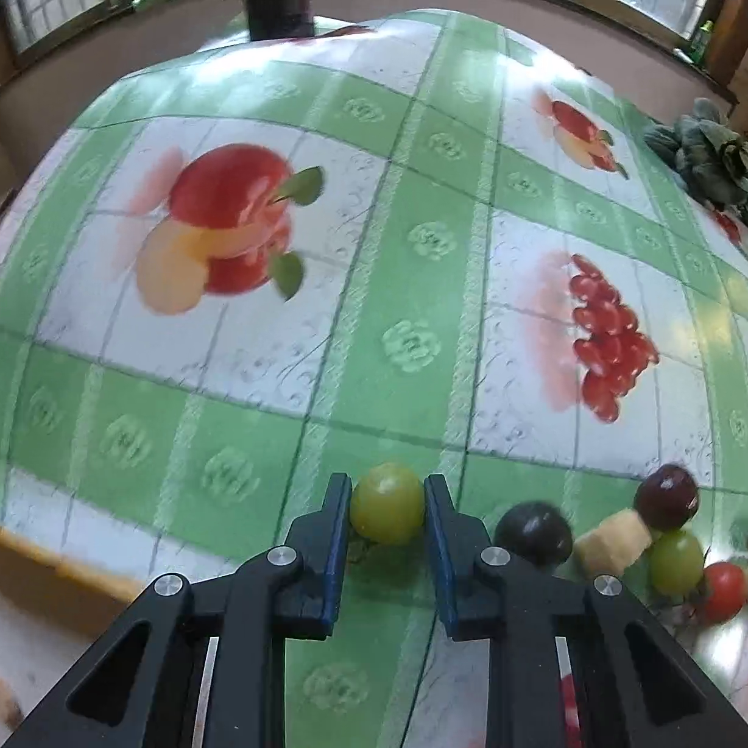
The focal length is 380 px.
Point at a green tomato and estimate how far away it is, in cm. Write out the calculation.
Position in the image: (388, 496)
Endpoints: (383, 543), (391, 462)
Apparent size = √((391 − 383)² + (543 − 462)²) = 81 px
Real size ≈ 2.5 cm
Depth = focal length × real size / apparent size = 380 × 2.5 / 81 = 11.7 cm
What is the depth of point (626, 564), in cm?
10.3
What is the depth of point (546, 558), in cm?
10.8
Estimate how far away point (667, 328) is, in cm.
16.8
